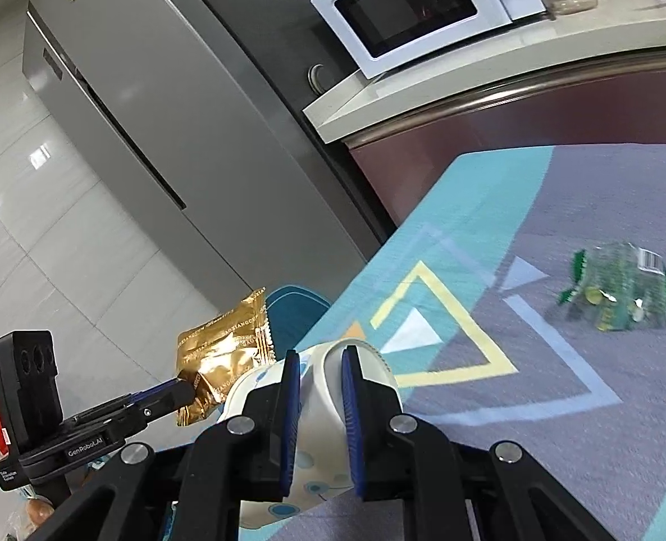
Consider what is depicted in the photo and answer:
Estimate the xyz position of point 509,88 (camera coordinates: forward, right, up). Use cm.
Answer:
(41.4, 26.6, 27.1)

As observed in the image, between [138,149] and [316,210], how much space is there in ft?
1.93

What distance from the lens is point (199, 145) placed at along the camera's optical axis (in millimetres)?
700

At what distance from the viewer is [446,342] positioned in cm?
21.9

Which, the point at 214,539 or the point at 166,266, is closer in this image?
the point at 214,539

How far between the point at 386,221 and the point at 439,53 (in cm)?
40.7

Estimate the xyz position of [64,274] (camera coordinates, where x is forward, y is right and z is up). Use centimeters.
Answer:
(100.7, -100.9, -1.2)

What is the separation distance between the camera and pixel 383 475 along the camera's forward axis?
6.5cm

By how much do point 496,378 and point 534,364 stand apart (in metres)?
0.02

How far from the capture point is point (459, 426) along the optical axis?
0.17 metres

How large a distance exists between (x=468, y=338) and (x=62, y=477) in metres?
0.30

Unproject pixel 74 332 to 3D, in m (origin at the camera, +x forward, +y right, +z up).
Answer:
(1.022, -0.976, -0.236)

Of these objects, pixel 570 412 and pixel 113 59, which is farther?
pixel 113 59

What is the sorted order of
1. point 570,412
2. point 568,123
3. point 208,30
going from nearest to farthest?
point 570,412
point 568,123
point 208,30

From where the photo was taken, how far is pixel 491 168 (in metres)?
0.33

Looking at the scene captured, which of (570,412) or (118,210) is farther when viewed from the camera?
(118,210)

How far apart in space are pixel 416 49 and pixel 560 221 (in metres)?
0.57

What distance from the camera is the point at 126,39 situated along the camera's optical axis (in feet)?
1.73

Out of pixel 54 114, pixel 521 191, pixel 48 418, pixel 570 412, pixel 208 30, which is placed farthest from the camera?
pixel 54 114

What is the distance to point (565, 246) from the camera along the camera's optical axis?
210 mm

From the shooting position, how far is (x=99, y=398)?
1.06m

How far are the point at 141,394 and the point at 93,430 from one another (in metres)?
0.07

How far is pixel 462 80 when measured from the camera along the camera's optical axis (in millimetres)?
441
